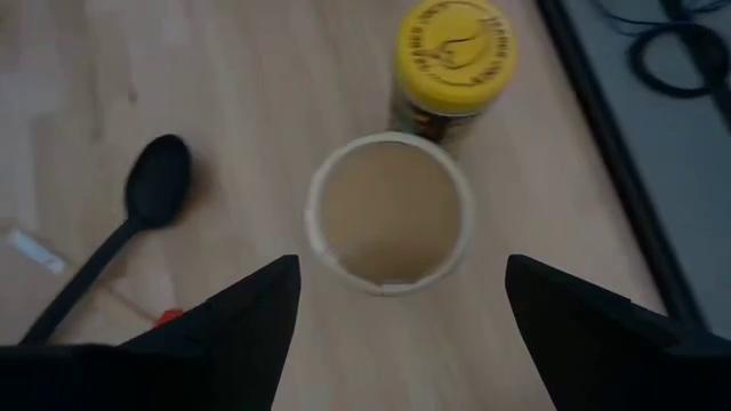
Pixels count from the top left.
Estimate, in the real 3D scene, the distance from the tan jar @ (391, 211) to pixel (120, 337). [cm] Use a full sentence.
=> The distance of the tan jar @ (391, 211) from pixel (120, 337) is about 37.8 cm.
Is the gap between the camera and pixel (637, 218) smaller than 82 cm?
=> yes
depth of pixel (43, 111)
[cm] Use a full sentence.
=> The scene depth at pixel (43, 111) is 43.0 cm.
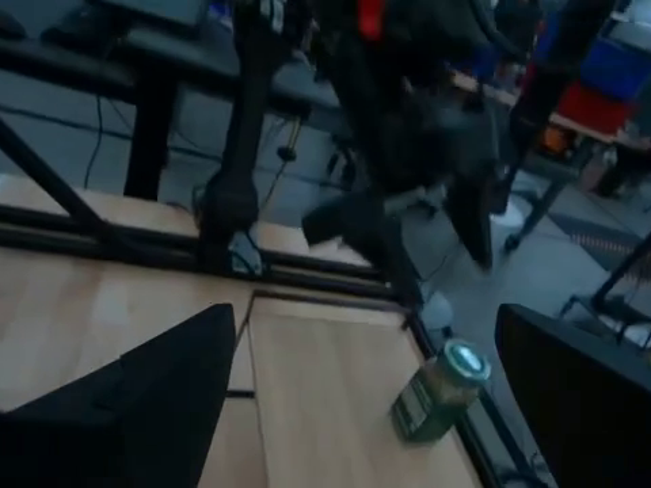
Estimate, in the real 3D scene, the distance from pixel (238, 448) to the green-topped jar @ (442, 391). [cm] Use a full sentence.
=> The distance of pixel (238, 448) from the green-topped jar @ (442, 391) is about 27.0 cm.
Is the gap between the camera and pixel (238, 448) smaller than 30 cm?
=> no
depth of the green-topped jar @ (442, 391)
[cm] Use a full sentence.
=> The scene depth at the green-topped jar @ (442, 391) is 37.7 cm.
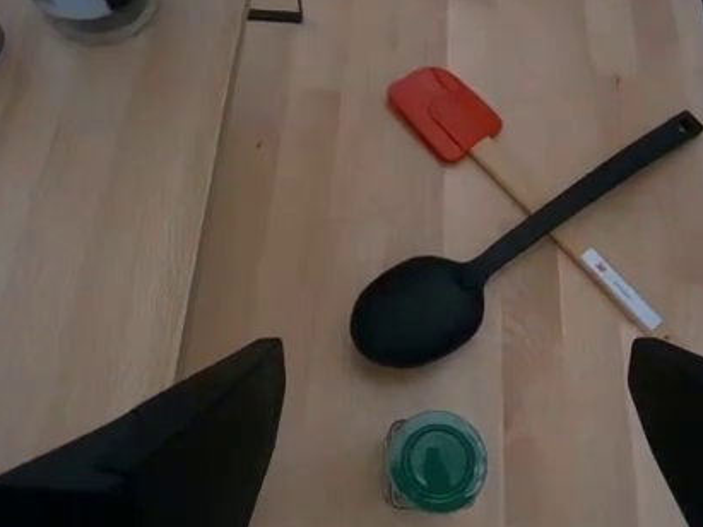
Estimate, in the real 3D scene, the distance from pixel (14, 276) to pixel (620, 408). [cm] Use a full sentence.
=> The distance of pixel (14, 276) from pixel (620, 408) is about 35.4 cm.
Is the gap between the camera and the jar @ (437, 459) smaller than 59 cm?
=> yes
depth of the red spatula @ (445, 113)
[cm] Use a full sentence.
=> The scene depth at the red spatula @ (445, 113) is 44.1 cm.
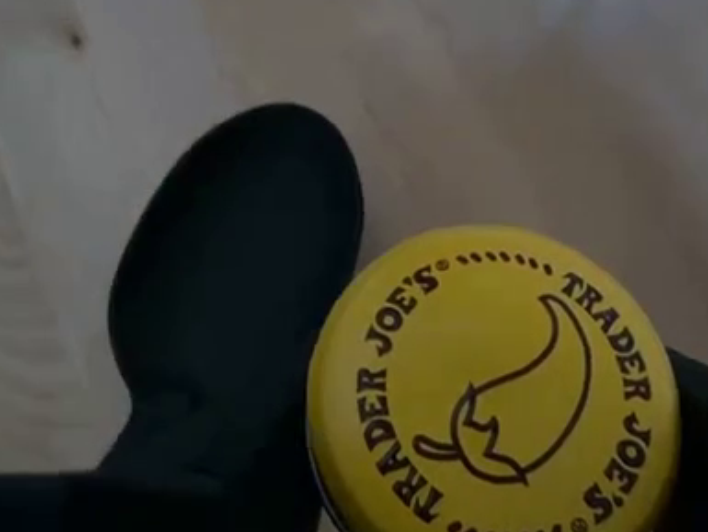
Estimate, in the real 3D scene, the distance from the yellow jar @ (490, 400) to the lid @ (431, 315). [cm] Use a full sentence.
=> The distance of the yellow jar @ (490, 400) from the lid @ (431, 315) is about 1.4 cm.
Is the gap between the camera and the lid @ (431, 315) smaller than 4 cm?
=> no
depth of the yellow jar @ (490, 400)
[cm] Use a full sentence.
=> The scene depth at the yellow jar @ (490, 400) is 7.8 cm.
